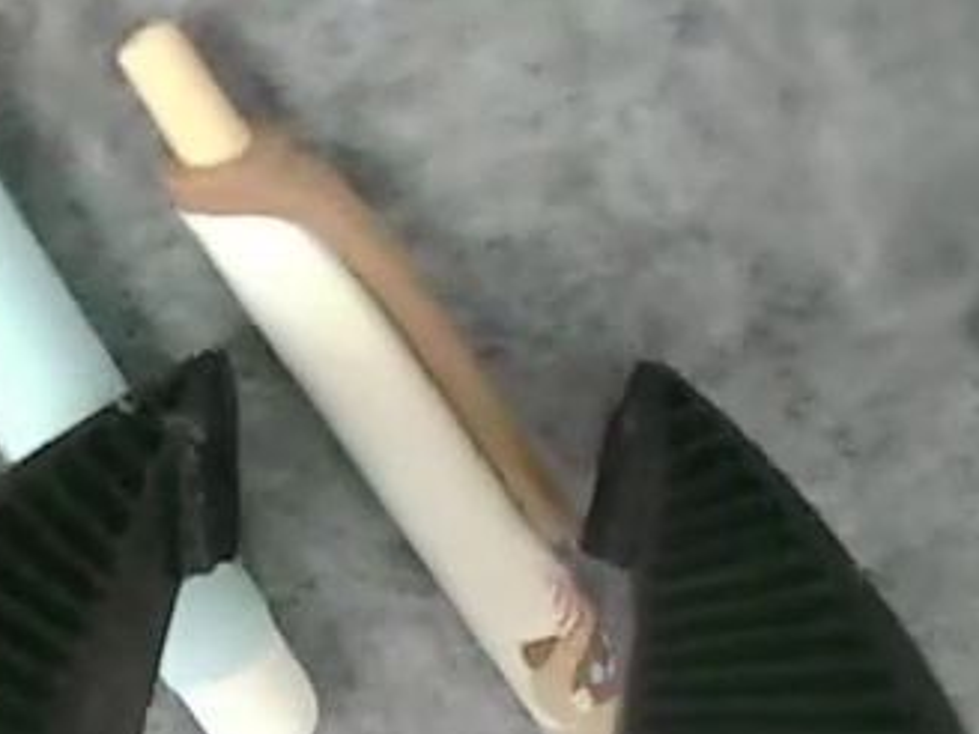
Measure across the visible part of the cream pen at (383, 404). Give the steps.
True size: about 1.4 cm
Edge pixels: (337, 437), (467, 347)
Size in pixels = sqrt((467 - 337)^2 + (437 - 347)^2) = 158 px
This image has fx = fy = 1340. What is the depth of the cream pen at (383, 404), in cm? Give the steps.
Distance = focal length * true size / size in pixels = 1340 * 1.4 / 158 = 11.9 cm
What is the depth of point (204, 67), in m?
0.112
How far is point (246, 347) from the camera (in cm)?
12.4
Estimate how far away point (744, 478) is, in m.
0.109
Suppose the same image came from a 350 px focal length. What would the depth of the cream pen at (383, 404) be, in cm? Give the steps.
Distance = focal length * true size / size in pixels = 350 * 1.4 / 158 = 3.1 cm
